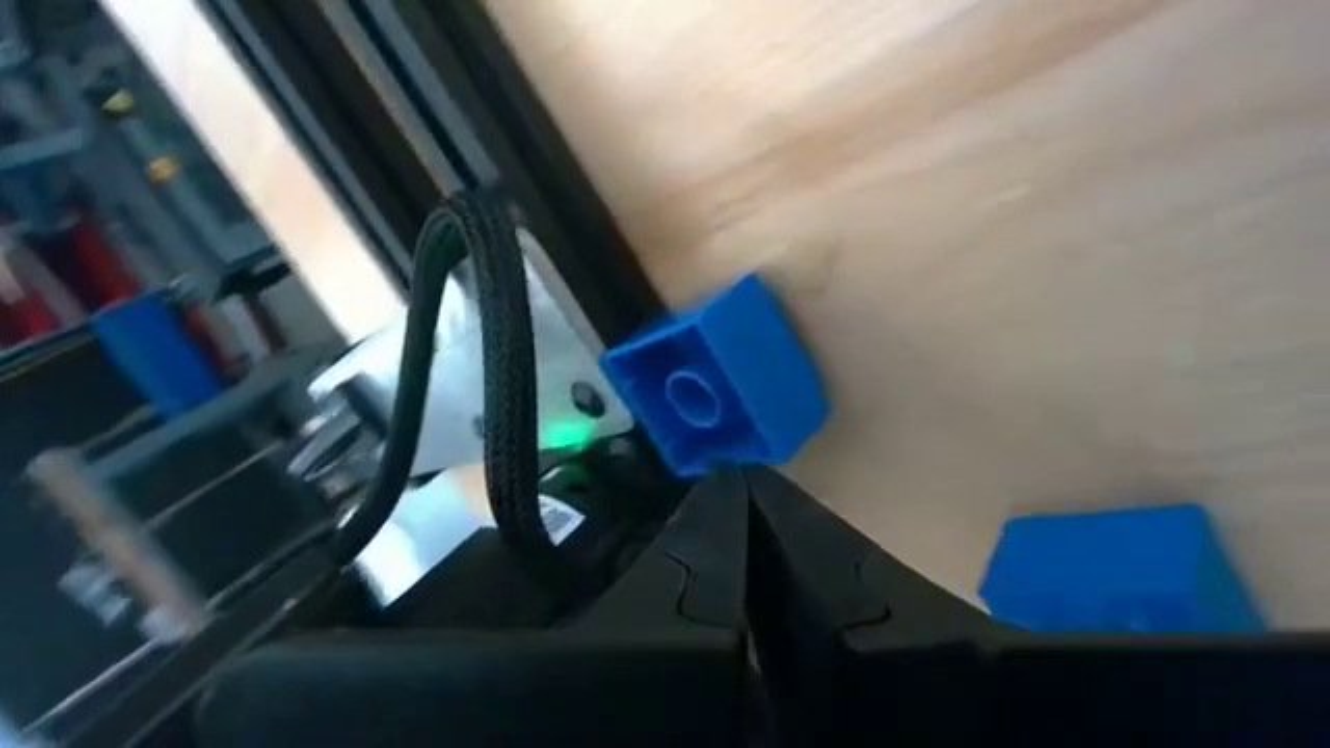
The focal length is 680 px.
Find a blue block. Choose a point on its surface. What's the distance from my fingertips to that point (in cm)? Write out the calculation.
Where the fingertips would meet: pixel (732, 497), depth ≈ 11.0 cm
Blue block: pixel (713, 377), depth ≈ 13.5 cm
Forward = object depth − fingertip depth = 13.5 − 11.0 = 2.5 cm
Right of the fingertips ≈ -0.1 cm
Down from the fingertips ≈ -2.0 cm
Distance = √(forward² + right² + down²) = √(2.5² + (-0.1)² + (-2.0)²) = 3.2 cm
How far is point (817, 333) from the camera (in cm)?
13.8
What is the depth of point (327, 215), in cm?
25.9
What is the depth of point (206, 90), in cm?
26.9
